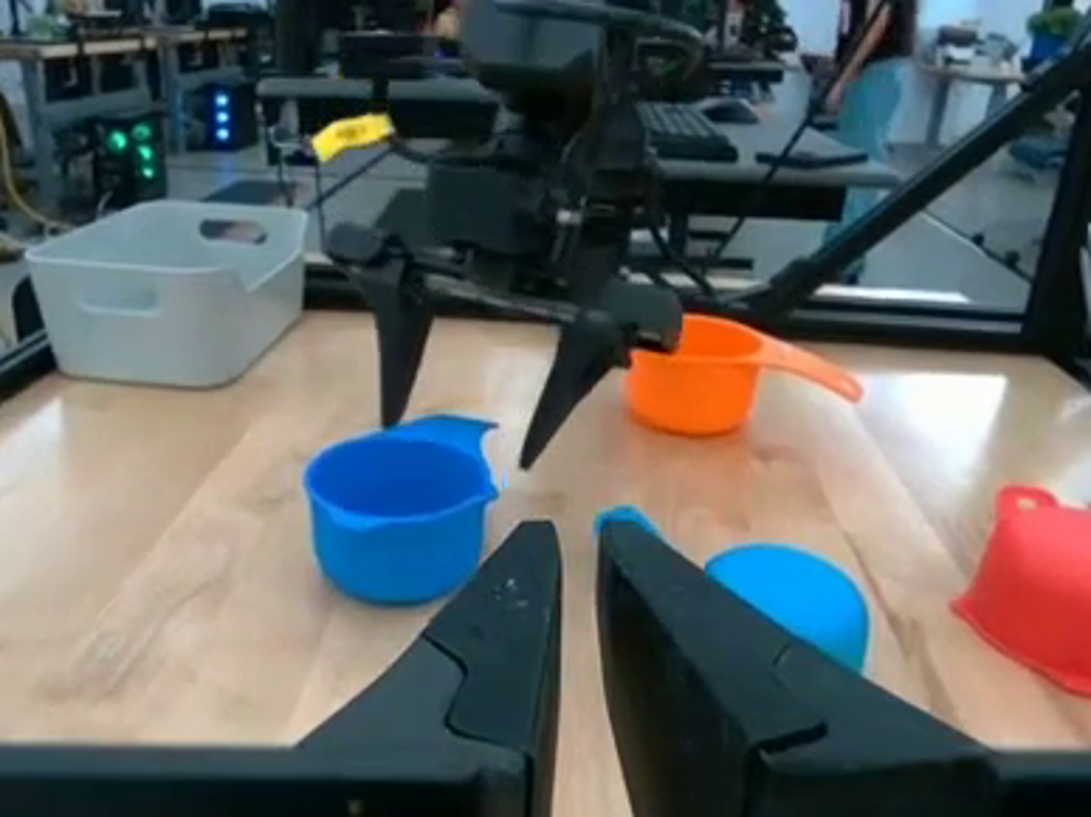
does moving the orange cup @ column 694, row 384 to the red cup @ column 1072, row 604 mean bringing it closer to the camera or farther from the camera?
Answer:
closer
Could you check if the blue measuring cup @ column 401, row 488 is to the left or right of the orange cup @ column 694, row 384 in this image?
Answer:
left
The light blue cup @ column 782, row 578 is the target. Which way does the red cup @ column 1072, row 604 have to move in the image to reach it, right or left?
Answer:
left
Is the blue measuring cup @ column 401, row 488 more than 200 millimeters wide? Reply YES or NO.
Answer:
NO.
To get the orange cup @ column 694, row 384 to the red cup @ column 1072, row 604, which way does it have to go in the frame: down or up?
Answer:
down
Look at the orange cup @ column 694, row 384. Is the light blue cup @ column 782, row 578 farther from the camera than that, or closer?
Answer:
closer
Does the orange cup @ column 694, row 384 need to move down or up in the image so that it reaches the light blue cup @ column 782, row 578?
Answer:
down
